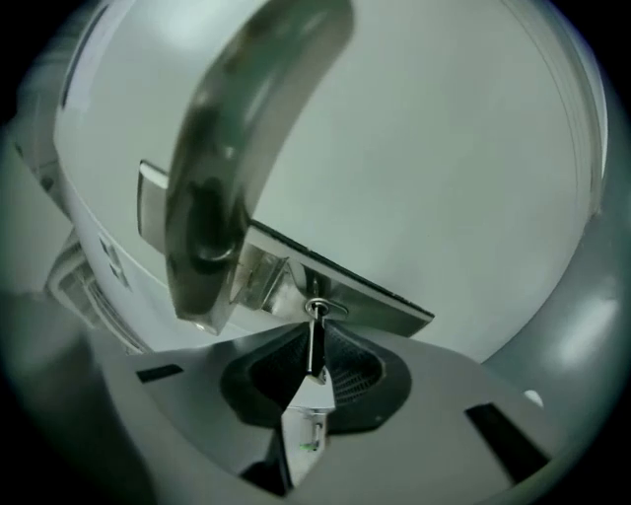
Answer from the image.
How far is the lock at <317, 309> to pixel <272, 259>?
roughly 6.4 centimeters
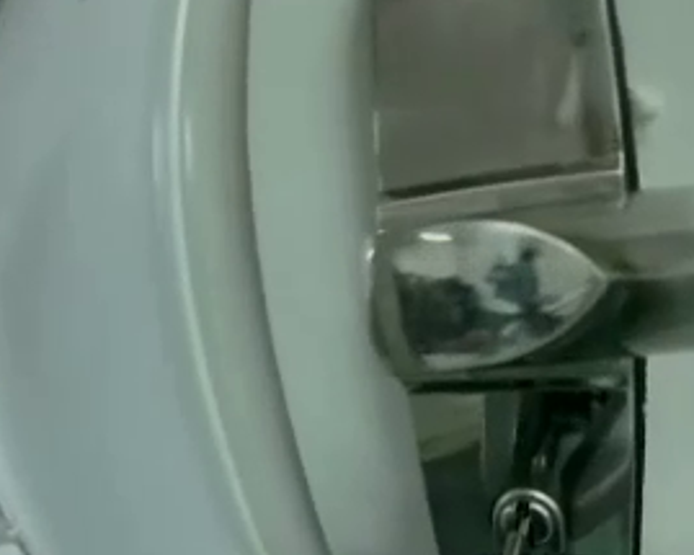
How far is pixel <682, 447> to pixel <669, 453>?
roughly 0.5 centimeters
